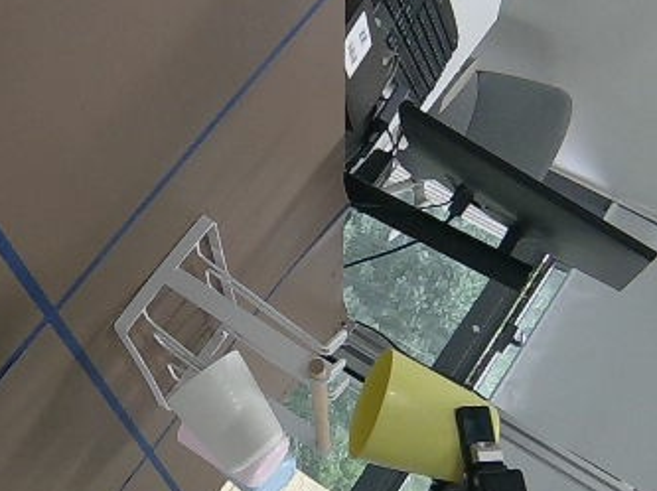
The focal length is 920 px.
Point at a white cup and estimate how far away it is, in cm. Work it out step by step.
Location: (223, 409)
Endpoints: (200, 371), (257, 461)
Apparent size = sqrt((257 - 200)^2 + (461 - 371)^2) = 107 px
Actual size ≈ 8.7 cm
Distance = focal length * actual size / apparent size = 920 * 8.7 / 107 = 74.8 cm
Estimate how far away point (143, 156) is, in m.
0.681
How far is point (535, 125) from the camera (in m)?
2.431
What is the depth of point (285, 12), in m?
0.754
